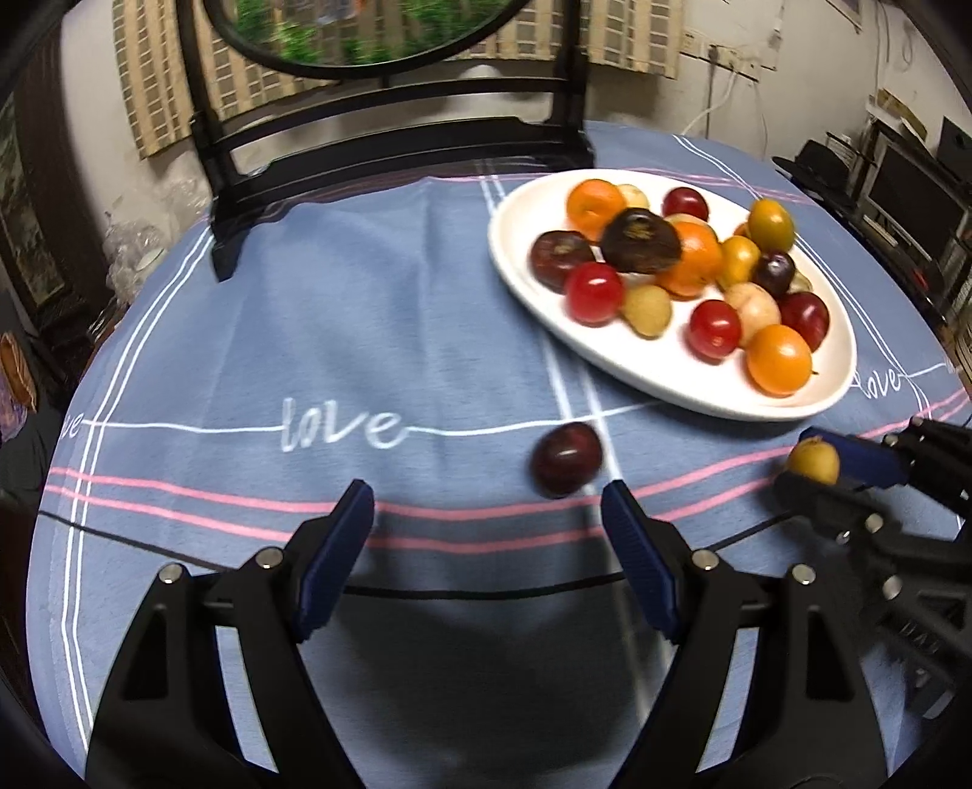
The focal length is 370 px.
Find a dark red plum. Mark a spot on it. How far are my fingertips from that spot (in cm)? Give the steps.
Where the fingertips would meet: pixel (484, 482), depth ≈ 13.1 cm
Dark red plum: pixel (567, 460), depth ≈ 13.0 cm
Ahead = object depth - fingertip depth = 13.0 - 13.1 = -0.1 cm
Right of the fingertips ≈ 3.0 cm
Down from the fingertips ≈ -0.8 cm
Distance = √(ahead² + right² + down²) = √((-0.1)² + 3.0² + (-0.8)²) = 3.1 cm
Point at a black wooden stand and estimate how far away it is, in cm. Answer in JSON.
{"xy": [389, 139], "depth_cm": 27.9}
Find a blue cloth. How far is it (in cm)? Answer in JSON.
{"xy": [274, 340], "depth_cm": 19.5}
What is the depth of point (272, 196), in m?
0.284
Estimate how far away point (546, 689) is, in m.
0.097
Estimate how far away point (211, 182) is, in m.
0.232
